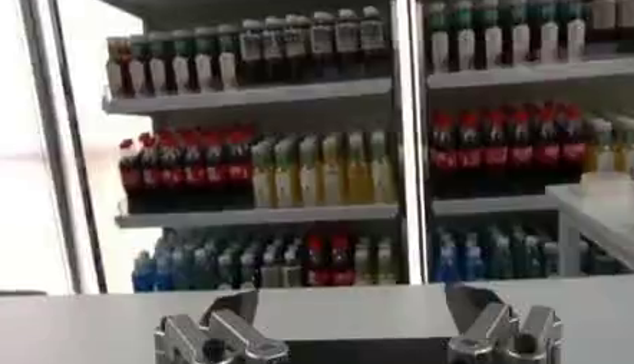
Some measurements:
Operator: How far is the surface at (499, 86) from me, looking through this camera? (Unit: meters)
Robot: 1.52
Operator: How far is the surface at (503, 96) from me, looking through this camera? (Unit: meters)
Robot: 1.55
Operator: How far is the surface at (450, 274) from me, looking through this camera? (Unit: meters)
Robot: 1.34
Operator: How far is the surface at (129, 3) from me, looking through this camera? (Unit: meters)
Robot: 1.57
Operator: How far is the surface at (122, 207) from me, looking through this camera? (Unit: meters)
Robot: 1.55
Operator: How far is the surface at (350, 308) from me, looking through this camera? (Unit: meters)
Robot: 0.58
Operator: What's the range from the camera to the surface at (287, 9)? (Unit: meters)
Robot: 1.63
